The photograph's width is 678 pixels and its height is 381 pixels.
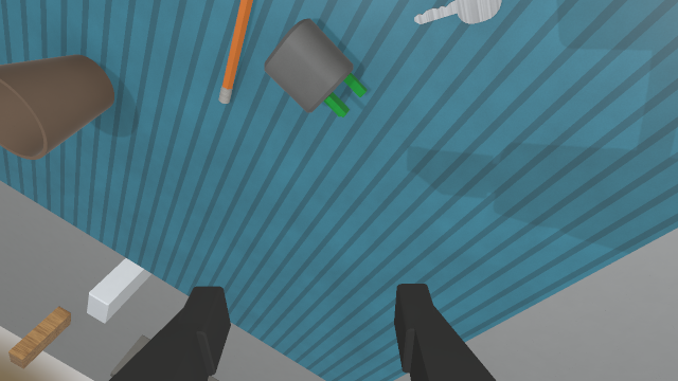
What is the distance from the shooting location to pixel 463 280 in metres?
0.332

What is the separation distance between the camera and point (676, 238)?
1.114 m

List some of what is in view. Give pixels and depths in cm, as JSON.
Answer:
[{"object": "plug", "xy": [311, 68], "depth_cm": 22.8}, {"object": "pencil", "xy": [235, 50], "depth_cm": 26.4}, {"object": "cup", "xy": [51, 101], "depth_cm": 27.3}, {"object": "key", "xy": [463, 10], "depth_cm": 21.2}]

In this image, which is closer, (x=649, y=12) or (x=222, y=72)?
(x=649, y=12)

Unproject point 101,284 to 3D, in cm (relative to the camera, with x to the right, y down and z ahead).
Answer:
(-82.7, 32.6, 129.2)

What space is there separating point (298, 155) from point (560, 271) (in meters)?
0.231

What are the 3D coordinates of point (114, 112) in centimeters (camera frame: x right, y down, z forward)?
(-20.8, -7.2, 34.5)

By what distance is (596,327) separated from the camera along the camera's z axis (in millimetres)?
1395

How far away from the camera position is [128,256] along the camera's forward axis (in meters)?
0.483

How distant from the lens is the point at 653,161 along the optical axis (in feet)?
0.754

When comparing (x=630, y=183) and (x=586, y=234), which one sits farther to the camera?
(x=586, y=234)

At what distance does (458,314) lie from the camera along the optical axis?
0.359 m

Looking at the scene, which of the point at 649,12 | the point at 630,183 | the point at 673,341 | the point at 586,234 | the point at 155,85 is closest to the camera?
the point at 649,12

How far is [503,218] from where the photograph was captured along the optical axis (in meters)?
0.284

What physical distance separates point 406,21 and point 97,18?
9.55 inches

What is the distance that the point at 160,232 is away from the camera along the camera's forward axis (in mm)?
431

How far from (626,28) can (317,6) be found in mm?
174

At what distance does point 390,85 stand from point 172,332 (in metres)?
0.203
